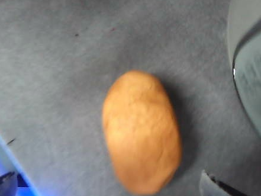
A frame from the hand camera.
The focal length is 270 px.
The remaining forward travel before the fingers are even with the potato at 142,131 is 5.6 cm.
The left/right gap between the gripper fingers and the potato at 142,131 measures 2.0 cm to the right.
